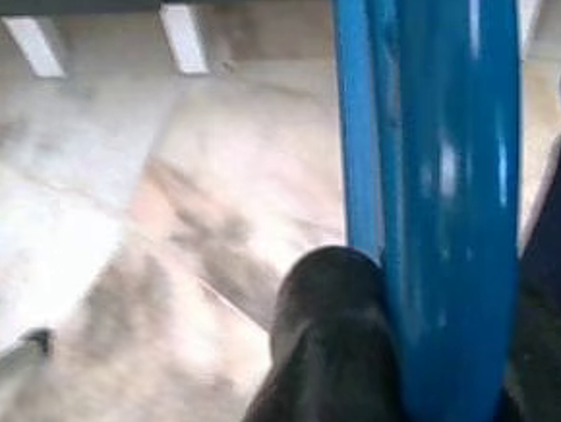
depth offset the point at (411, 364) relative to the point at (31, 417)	-0.769m
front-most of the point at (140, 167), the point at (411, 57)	The point at (411, 57)
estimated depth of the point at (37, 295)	0.904m
